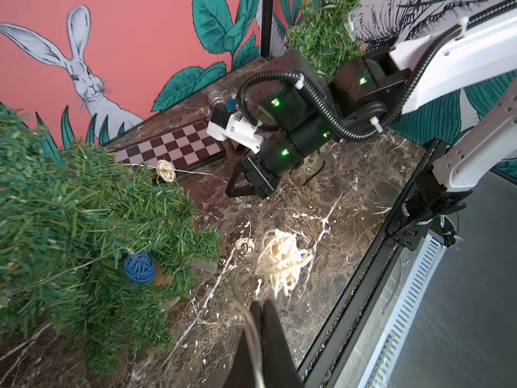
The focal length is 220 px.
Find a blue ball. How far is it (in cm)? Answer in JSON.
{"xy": [139, 265], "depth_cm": 21.2}
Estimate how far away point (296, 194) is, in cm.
57.5
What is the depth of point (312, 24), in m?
0.36
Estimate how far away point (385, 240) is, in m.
0.52
